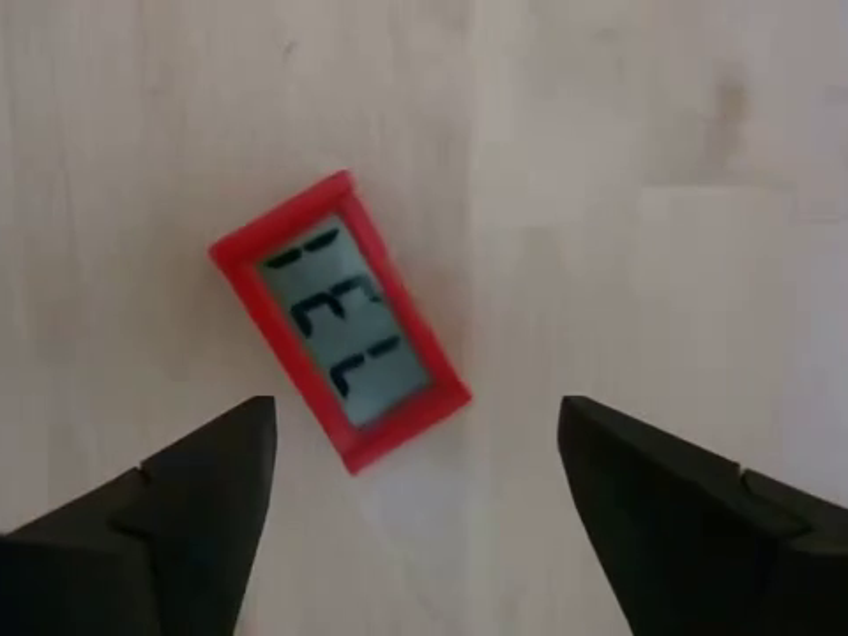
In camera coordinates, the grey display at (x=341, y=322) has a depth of 135 millimeters.
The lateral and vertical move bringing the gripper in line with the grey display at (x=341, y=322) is 15 millimeters left and 8 millimeters up.
